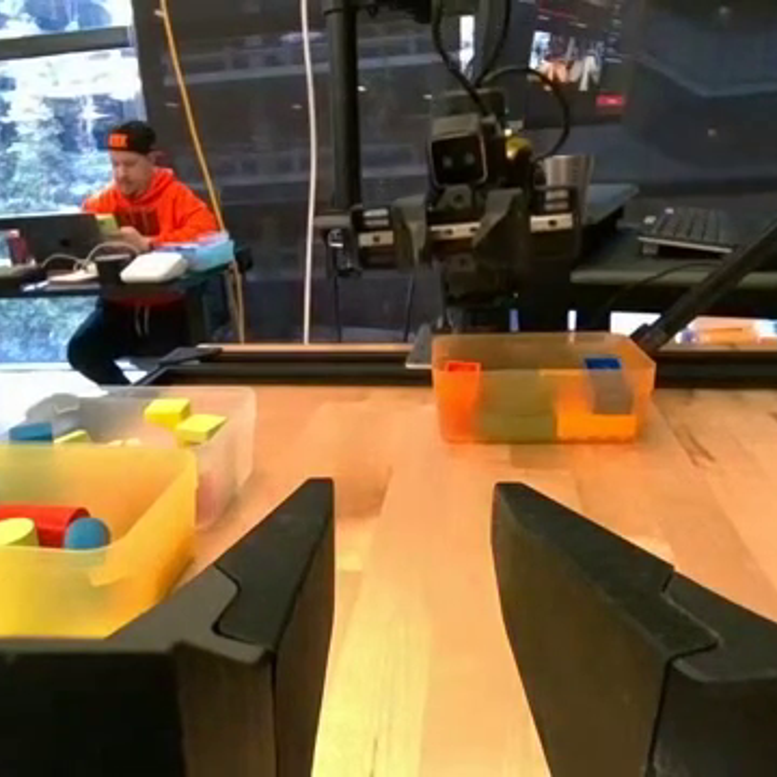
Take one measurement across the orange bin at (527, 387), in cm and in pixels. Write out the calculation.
Real span: about 17.9 cm
Edges: (434, 387), (652, 387)
Apparent span = 652 - 434 = 218 px
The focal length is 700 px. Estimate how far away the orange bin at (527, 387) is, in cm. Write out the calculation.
Distance = focal length * real span / apparent span = 700 * 17.9 / 218 = 57.5 cm
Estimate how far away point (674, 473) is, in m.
0.53
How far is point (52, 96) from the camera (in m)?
3.46
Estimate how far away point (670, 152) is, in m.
3.33
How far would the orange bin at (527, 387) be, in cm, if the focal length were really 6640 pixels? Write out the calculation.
Distance = focal length * real span / apparent span = 6640 * 17.9 / 218 = 545.2 cm
